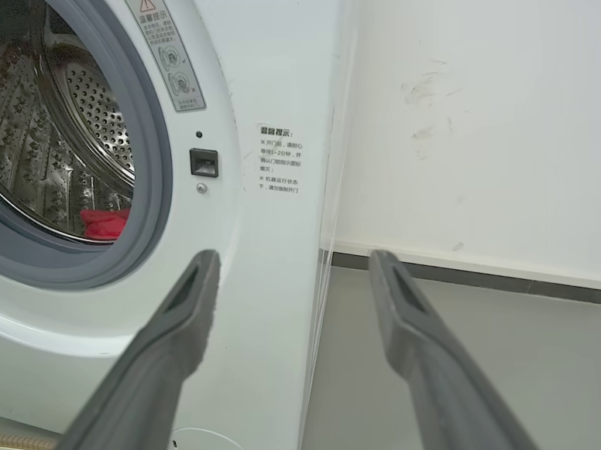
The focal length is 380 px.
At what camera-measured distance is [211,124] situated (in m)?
0.29

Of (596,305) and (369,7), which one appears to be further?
(596,305)

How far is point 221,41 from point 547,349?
878 mm

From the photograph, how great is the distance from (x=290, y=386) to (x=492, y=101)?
27.15 inches

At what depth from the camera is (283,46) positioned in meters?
0.24

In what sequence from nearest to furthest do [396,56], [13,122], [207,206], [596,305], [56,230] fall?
[207,206], [56,230], [13,122], [396,56], [596,305]

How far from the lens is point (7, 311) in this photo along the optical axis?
1.451 ft

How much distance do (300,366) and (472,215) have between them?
676 mm

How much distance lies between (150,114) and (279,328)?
21.5 cm

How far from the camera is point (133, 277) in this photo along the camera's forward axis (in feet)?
1.25

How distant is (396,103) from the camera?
814 mm

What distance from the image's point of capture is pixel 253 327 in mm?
356

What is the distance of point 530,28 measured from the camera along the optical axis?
0.70 m

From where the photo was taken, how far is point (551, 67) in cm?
72.5

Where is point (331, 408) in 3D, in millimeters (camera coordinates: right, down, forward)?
(54, 322, 652)

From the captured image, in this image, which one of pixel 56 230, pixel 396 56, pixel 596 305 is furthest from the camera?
pixel 596 305

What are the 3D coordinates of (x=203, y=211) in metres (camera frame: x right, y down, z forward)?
(-0.085, -0.012, 0.327)

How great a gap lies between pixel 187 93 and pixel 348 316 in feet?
2.24

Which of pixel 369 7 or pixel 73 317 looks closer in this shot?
pixel 73 317

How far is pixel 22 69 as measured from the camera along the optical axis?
2.160ft

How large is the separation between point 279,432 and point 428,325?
0.42 metres

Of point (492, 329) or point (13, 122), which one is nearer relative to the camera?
point (13, 122)

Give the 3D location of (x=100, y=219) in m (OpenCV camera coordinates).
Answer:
(-0.283, -0.008, 0.524)
